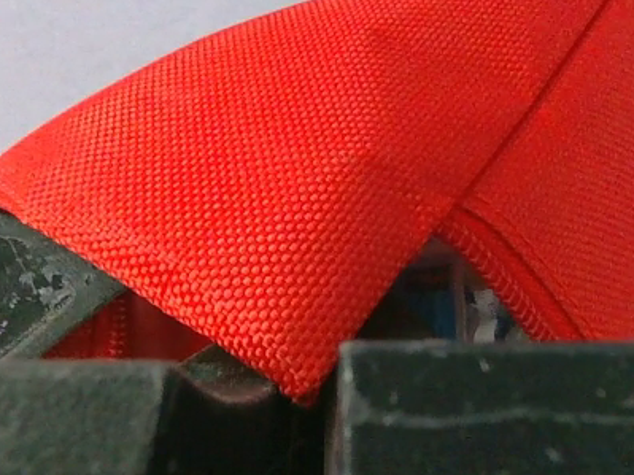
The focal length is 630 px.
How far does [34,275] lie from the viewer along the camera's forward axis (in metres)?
0.10

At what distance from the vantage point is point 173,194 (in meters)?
0.08

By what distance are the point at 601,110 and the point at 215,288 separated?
0.07m

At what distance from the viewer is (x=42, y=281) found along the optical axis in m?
0.10

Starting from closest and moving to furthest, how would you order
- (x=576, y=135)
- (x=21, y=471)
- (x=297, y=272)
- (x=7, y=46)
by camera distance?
(x=21, y=471) → (x=297, y=272) → (x=576, y=135) → (x=7, y=46)

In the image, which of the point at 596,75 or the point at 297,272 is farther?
the point at 596,75

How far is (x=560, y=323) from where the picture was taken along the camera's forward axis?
0.294 feet

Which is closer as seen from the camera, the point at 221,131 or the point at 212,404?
the point at 212,404

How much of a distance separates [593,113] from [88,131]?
0.08 m

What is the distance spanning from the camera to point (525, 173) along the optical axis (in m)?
0.09

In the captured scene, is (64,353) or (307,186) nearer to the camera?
(307,186)

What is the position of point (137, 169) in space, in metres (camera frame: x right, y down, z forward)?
(-0.025, -0.010, 0.088)

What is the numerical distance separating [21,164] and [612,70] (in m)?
0.10

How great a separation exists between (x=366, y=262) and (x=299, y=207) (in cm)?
1.1

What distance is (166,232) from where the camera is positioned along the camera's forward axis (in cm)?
8.2

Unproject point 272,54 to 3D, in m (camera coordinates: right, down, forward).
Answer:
(-0.007, -0.028, 0.095)

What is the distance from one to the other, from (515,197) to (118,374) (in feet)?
0.22

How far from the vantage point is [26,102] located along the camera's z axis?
455 millimetres

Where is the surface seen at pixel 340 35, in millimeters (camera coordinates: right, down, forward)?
(4, -32, 95)

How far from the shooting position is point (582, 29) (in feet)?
0.33

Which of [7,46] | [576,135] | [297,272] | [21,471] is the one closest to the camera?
[21,471]

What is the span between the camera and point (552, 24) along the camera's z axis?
0.10 m
